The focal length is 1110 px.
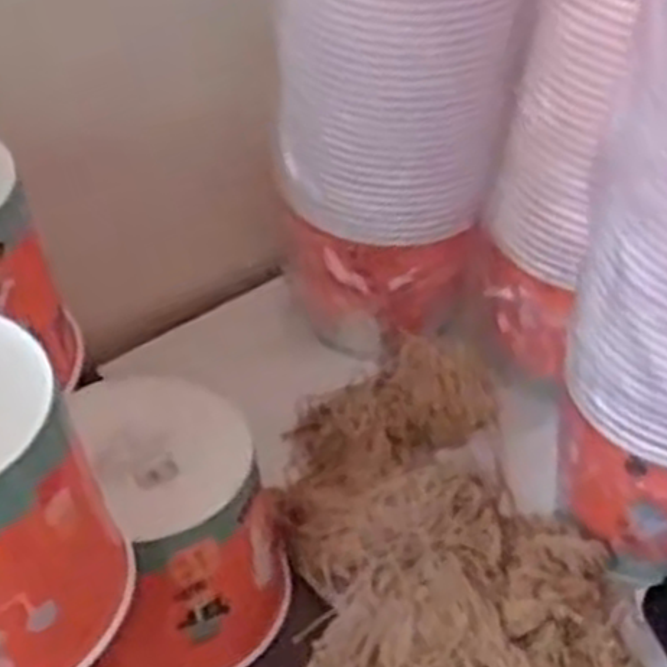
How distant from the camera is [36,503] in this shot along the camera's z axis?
0.477 m

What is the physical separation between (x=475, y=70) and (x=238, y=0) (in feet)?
0.617

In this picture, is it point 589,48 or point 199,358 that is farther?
point 199,358

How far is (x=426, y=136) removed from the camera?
74.6cm

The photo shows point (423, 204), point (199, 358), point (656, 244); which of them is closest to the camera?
point (656, 244)

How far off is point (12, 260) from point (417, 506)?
297mm

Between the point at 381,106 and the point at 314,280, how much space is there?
0.631 feet

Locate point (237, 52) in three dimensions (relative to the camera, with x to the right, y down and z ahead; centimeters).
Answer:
(-6.9, -20.4, 82.2)

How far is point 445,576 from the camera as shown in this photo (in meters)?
0.681

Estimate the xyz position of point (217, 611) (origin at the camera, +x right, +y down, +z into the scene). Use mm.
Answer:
(-67, 161, 636)

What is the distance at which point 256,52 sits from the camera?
0.815m

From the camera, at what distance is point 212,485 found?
635 mm

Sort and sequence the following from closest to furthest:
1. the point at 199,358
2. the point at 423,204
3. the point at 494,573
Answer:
the point at 494,573
the point at 423,204
the point at 199,358

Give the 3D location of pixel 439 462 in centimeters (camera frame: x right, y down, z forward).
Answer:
(7.9, 9.6, 81.4)

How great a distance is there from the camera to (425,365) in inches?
32.23

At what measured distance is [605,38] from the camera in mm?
668

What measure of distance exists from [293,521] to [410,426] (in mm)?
122

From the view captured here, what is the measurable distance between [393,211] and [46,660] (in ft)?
1.308

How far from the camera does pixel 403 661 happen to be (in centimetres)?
64.1

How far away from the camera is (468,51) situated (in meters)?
0.709

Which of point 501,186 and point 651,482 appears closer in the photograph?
point 651,482

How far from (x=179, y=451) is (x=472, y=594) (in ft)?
0.649
